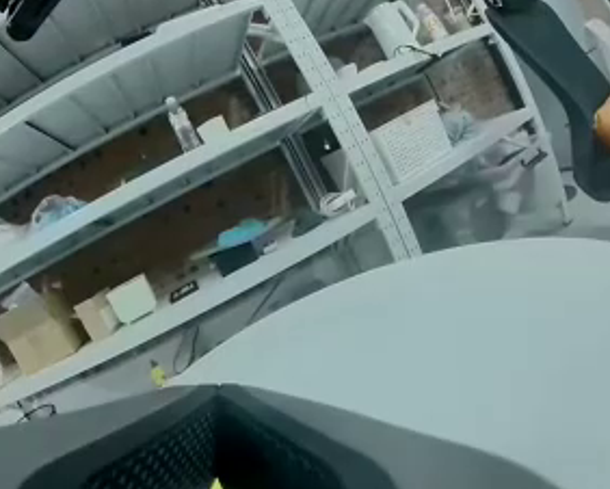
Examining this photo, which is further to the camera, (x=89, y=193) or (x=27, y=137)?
(x=89, y=193)

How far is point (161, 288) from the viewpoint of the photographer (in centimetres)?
148.7

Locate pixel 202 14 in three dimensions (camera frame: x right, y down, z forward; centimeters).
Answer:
(-29.9, -75.3, 88.1)

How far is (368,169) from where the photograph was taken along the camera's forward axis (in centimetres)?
108.2

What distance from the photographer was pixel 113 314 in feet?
3.25

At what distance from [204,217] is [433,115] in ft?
3.56

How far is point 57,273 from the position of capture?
1.31 m

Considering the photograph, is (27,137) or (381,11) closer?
(27,137)

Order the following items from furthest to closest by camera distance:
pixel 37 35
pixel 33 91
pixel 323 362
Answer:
pixel 33 91, pixel 37 35, pixel 323 362

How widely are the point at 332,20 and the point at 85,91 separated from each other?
48.38 inches

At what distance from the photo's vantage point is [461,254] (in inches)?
15.10

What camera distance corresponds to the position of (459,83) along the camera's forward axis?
6.203 feet

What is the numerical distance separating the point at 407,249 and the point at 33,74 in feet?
5.75

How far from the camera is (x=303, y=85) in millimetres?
1474

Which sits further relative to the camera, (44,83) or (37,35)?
(44,83)

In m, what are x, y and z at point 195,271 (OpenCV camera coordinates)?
(-0.526, 0.137, 1.529)

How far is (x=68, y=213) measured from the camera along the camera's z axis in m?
0.84

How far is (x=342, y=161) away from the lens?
4.644 feet

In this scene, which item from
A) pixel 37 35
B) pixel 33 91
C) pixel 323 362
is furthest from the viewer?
pixel 33 91

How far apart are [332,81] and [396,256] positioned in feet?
2.04

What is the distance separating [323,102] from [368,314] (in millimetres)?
843

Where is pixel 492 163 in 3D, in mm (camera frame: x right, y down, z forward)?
(829, -338, 1382)

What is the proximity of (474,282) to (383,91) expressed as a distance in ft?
5.42
